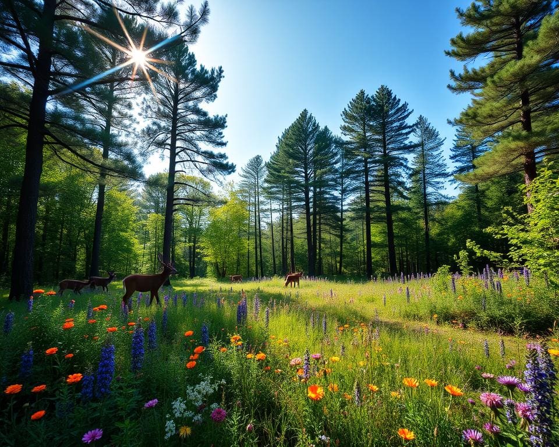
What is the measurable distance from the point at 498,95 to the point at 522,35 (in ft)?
11.0

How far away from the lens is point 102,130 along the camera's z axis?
27.5 ft

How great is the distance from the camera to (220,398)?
2186mm

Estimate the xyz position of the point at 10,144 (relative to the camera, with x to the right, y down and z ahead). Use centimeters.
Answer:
(-1110, -326, 926)

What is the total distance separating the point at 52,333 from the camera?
2.66 metres

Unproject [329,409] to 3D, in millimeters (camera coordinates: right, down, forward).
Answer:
(385, 1438, 1733)

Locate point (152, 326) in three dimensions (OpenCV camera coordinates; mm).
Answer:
(-1522, 1242, 2695)

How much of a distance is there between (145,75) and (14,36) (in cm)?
336

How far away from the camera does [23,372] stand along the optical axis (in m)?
2.03

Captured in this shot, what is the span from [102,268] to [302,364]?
27984mm

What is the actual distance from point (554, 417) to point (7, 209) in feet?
85.2

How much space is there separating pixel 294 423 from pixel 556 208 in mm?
6979

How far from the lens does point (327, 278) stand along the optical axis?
22031 millimetres

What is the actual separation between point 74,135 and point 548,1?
1897 cm

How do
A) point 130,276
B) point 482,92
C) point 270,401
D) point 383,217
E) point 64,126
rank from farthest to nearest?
1. point 383,217
2. point 482,92
3. point 64,126
4. point 130,276
5. point 270,401

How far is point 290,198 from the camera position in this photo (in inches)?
995

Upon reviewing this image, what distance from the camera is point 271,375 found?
252 cm

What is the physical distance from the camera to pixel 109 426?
5.41 feet

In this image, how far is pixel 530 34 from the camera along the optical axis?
30.8 feet

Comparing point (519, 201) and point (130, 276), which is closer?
point (130, 276)

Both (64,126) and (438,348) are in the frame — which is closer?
(438,348)

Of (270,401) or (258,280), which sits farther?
(258,280)

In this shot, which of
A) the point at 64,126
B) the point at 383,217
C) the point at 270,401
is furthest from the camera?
the point at 383,217
